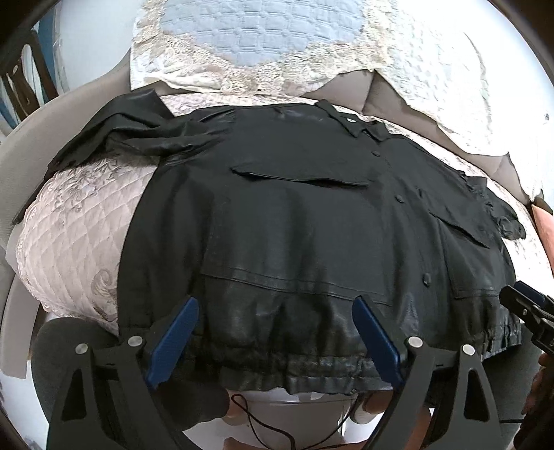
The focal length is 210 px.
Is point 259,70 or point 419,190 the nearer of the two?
point 419,190

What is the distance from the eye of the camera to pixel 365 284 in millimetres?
170

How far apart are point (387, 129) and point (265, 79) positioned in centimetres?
32.7

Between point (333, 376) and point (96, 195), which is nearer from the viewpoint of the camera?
point (333, 376)

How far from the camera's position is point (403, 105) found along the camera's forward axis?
1.495ft

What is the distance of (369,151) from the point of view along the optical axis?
0.345 m

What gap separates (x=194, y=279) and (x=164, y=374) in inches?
3.68

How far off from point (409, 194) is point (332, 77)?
0.379m

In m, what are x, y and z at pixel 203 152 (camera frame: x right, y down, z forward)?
(-0.091, -0.109, 0.248)

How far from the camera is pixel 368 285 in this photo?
170 mm

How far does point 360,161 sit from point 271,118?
171 mm

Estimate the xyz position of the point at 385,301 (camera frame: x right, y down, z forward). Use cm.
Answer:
(9.9, 5.8, 16.5)

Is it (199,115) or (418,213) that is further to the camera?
(199,115)

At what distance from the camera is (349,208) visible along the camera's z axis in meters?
0.214

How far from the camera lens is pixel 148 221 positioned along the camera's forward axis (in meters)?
0.175

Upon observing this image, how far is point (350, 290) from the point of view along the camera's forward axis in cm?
16.5

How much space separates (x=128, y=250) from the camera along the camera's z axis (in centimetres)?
16.0
